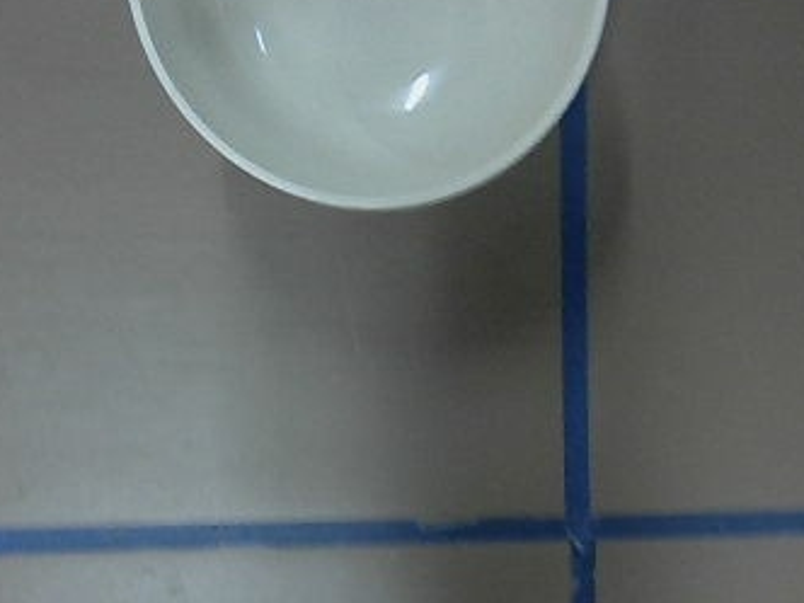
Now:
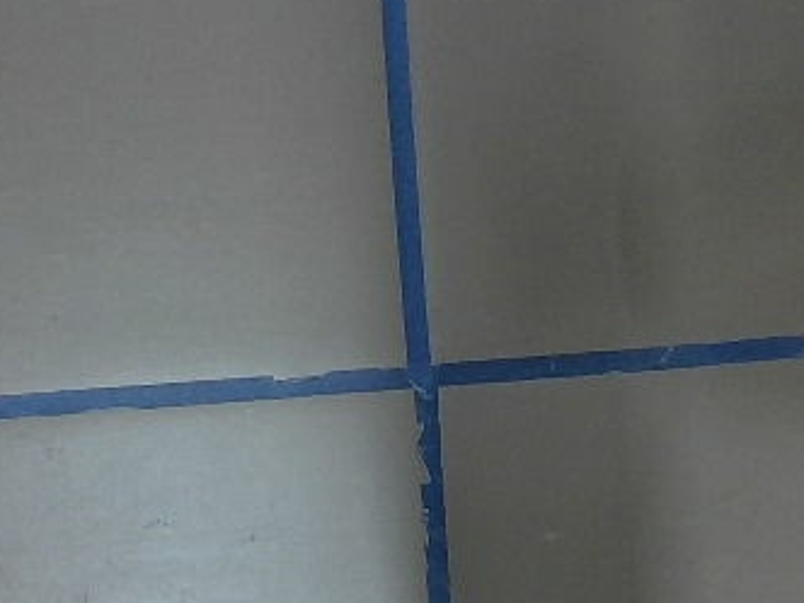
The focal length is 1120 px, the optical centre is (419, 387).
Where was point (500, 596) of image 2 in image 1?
out of view
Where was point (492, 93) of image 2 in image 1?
[688, 231]
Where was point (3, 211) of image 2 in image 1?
[142, 327]
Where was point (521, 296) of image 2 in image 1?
[700, 452]
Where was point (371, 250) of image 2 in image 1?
[541, 393]
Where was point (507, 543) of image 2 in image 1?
out of view
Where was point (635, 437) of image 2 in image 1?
out of view
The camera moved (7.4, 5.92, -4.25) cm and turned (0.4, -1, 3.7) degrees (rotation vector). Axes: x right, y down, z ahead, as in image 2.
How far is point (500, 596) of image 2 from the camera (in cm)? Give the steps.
Same point in image 1: out of view, so can't triangulate
Depth by eye ≈ 48.8 cm
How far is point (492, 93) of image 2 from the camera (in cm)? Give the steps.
Same point in image 1: (688, 231)
Lens distortion: small
Corrected for the turn = (688, 231) rotated by (-0.4, 1, -3.7) degrees = (698, 221)
Parallax in x = 698 - 492 = 206 px
Pixels from centre = 698 - 419 = 279 px
Depth = (focal length × move right - pixels from centre × move ahead) / parallax = (1120 × 7.4 - 279 × (-4.25)) / 206 = (8288 - (-1185.75)) / 206 = 9473.75 / 206 = 46.0 cm
